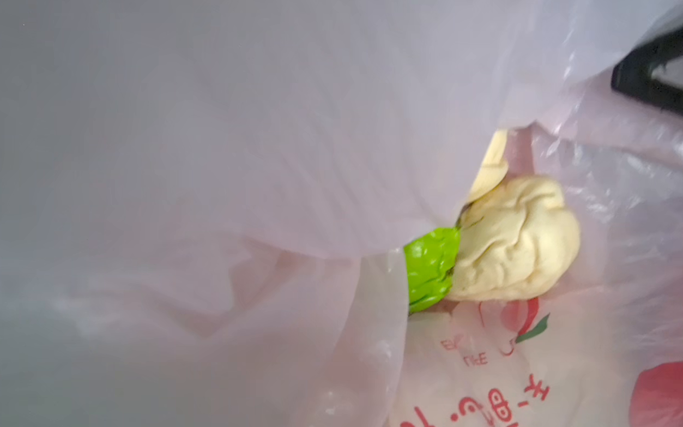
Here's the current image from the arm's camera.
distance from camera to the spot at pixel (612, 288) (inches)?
7.7 in

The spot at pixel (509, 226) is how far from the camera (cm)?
18.0 cm

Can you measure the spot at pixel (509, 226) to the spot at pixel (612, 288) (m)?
0.081 m

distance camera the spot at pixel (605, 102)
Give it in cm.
18.0 cm

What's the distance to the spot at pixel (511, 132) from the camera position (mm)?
200 mm

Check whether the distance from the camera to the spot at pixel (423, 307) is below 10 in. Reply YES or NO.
YES

